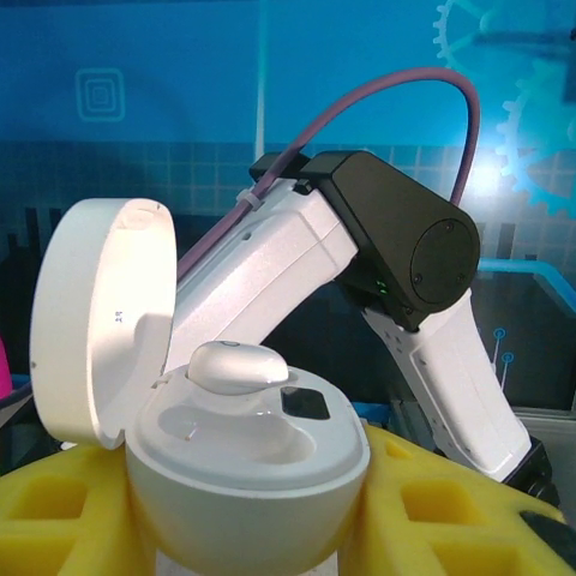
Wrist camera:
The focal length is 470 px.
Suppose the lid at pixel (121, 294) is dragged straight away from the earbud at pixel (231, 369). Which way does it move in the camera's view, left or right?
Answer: left
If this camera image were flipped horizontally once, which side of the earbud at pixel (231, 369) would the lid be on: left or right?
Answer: right
